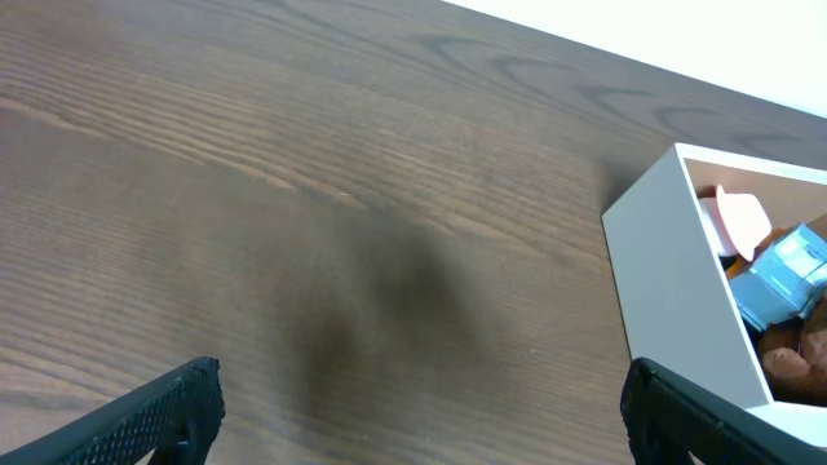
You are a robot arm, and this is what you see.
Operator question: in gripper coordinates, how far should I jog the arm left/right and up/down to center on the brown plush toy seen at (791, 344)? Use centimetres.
right 27.0 cm, then down 13.2 cm
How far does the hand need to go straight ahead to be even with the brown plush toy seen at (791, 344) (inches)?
approximately 6.5 in
